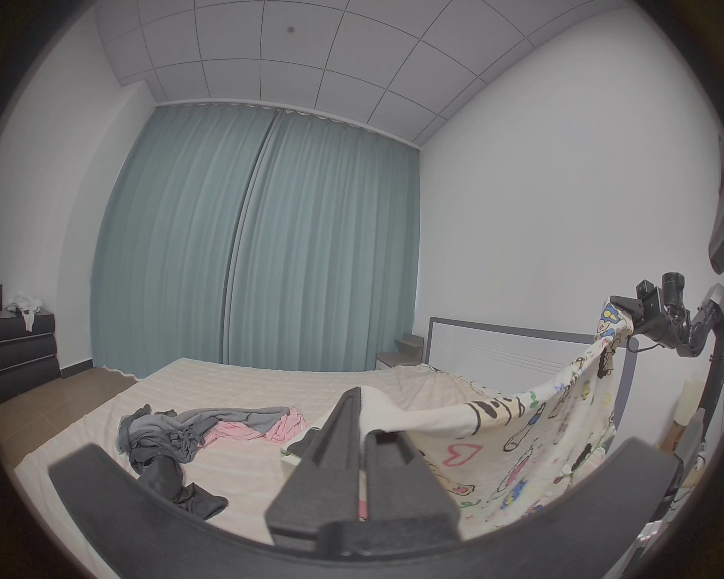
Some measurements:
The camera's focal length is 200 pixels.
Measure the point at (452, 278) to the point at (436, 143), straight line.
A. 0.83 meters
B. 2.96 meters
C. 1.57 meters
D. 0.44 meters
C.
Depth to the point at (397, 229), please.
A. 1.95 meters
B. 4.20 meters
A.
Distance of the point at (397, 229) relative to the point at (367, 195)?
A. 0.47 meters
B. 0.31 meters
A.
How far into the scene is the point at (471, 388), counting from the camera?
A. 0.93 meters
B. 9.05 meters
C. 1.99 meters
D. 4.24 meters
A.
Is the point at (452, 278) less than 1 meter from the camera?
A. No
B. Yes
A.
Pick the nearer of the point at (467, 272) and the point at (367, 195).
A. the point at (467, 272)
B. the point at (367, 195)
A.
